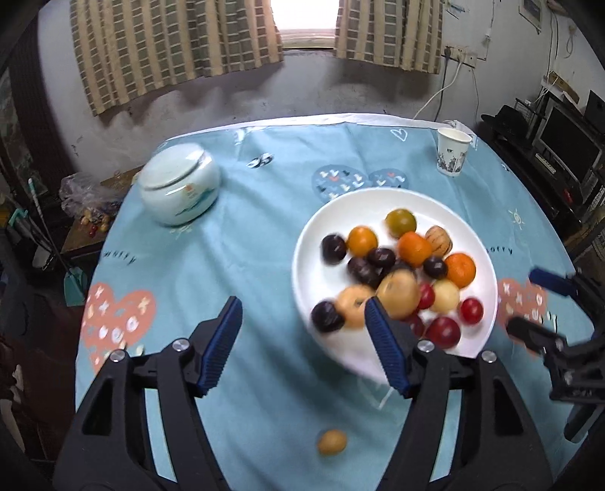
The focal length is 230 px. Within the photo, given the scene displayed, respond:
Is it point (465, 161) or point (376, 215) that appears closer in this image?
point (376, 215)

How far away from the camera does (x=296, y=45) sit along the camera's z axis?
2.164 feet

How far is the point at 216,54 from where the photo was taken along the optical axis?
1.749 feet

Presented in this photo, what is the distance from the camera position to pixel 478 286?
227 millimetres

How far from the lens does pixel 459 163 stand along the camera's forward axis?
349 mm

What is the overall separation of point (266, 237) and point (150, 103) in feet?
3.15

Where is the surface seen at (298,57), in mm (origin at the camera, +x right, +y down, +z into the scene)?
(-15, -714, 709)

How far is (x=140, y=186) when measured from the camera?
27.7 cm

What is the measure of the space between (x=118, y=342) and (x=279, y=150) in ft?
1.35

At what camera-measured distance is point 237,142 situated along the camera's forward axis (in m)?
0.45

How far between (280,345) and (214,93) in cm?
97.1

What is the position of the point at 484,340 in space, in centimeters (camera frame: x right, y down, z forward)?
(19.0, 10.5, 16.9)

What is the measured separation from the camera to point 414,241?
23.7cm

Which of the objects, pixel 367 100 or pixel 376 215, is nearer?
pixel 376 215

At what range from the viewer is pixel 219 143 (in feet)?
1.47

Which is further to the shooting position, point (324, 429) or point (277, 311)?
point (277, 311)

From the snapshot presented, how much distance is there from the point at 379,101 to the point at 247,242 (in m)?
0.96

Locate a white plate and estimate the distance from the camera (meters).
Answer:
(340, 215), 0.291 meters

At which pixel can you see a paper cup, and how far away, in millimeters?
(453,151), 338 millimeters

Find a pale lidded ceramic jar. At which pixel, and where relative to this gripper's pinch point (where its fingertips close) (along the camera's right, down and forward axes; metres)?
(180, 185), offset (-0.163, -0.107, 0.143)
